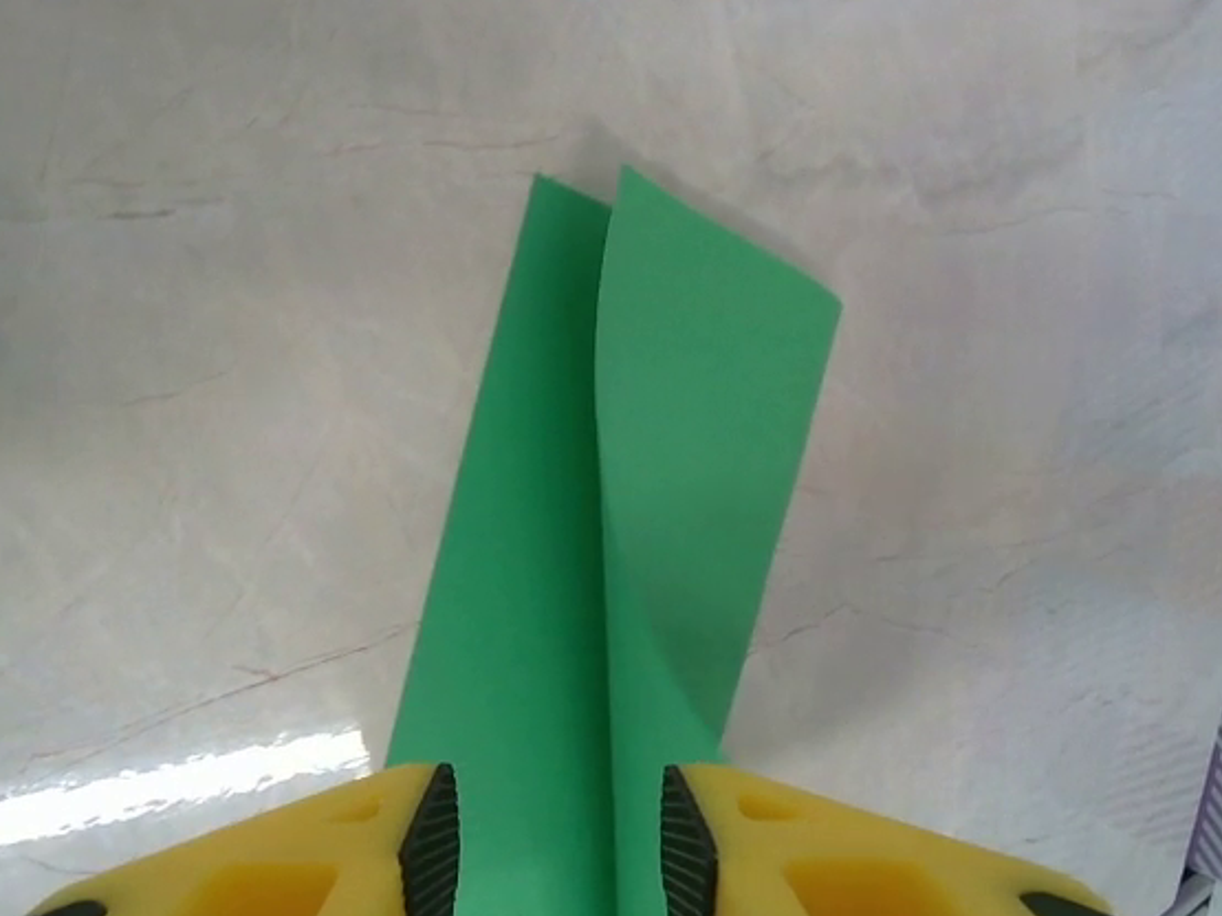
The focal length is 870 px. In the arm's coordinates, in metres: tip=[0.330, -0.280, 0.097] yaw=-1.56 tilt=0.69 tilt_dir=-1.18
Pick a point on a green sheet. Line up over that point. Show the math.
Green sheet: at (659, 355)
Where the gripper would land: (287, 605)
Offset right in the image ≈ 0.086 m
Offset up in the image ≈ 0.039 m
Image right, in the arm's axes = (cos(yaw), sin(yaw)) = (cos(-1.56), sin(-1.56)) = (0.011, -1.000)
Image up, in the arm's axes = (-sin(yaw), cos(yaw)) = (1.000, 0.011)
Move = offset right × image right + offset up × image up = 0.086 × (0.011, -1.000) + 0.039 × (1.000, 0.011) = (0.040, -0.086) m
Target = tip + move = (0.330, -0.280) + (0.040, -0.086) = (0.370, -0.366) m
Length of the move = √(0.040² + (-0.086)²) = 0.095 m
Lined up before the move (within 0.02 m)? 0.095 ≥ 0.02, so no
